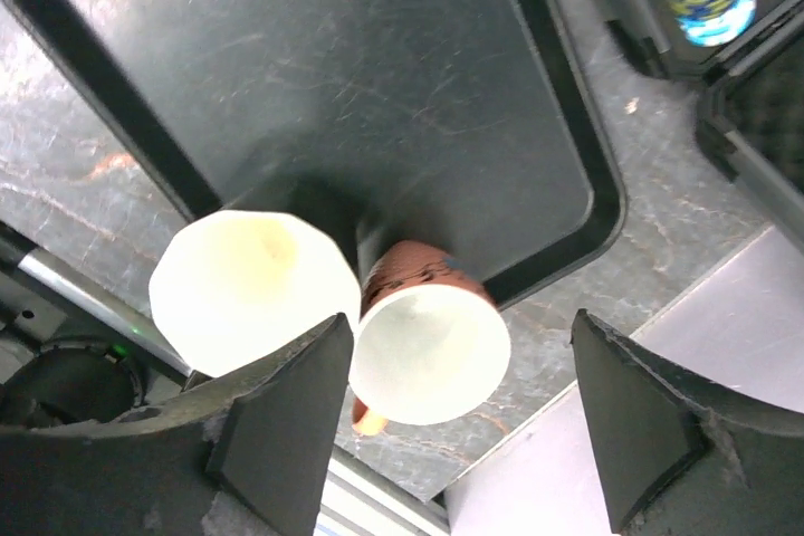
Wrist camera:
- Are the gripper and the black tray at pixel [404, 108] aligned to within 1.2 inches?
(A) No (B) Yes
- A
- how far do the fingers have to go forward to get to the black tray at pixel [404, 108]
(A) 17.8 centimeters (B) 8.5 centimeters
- A
